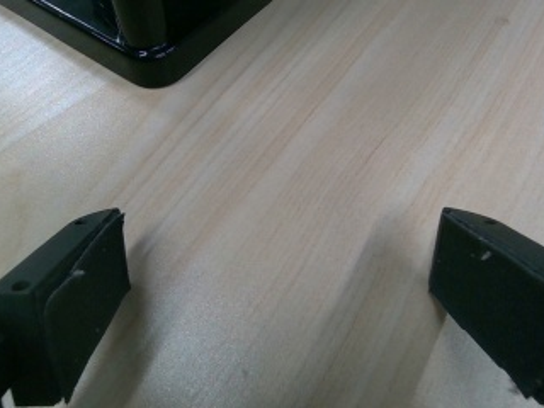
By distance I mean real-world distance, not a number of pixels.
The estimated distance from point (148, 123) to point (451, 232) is 9.8 cm.
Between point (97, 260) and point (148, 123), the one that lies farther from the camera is point (148, 123).
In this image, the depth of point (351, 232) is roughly 11.2 cm.
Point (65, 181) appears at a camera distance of 11.2 cm.
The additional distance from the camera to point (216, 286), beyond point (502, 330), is 2.8 cm.
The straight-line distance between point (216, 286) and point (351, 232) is 4.3 cm.
